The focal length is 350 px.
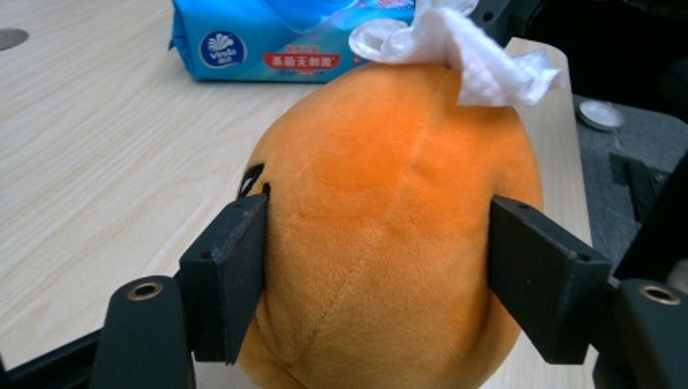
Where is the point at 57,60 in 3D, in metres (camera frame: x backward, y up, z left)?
(-0.308, 0.119, 0.253)

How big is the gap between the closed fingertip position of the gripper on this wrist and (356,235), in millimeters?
36

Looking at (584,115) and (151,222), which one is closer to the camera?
(151,222)

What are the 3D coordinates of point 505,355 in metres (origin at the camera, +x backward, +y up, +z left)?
(-0.097, -0.045, -0.045)

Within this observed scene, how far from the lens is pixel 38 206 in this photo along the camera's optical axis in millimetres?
205

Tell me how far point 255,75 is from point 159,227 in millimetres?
151

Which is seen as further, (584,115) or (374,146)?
(584,115)

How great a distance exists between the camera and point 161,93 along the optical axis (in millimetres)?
285

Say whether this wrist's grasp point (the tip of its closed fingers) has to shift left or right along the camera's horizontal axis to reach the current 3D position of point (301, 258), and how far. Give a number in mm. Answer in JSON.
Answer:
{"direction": "left", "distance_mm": 19}

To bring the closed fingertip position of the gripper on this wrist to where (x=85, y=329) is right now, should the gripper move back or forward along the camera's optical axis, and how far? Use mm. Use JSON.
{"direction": "forward", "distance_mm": 47}

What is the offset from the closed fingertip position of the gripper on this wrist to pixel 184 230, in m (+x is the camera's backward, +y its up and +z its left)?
(-0.086, -0.013, 0.100)

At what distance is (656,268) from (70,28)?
25.17 inches

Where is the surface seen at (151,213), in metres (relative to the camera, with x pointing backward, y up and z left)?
(-0.207, -0.011, 0.113)

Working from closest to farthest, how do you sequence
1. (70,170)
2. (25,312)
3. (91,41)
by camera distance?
(25,312)
(70,170)
(91,41)

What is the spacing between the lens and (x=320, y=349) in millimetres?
77

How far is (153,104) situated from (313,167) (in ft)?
0.805

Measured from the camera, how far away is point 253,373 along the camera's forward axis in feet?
0.302

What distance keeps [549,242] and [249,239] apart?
62 millimetres

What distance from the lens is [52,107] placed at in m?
0.265

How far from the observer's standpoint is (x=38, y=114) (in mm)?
259

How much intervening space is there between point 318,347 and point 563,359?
0.163 ft

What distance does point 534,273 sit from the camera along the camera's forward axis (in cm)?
7.4

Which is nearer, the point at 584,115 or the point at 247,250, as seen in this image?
the point at 247,250

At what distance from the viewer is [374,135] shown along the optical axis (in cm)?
8.5

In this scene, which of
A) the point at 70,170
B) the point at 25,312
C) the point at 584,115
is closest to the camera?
the point at 25,312

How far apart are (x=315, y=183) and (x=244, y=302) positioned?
0.031m

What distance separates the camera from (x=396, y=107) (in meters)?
0.088
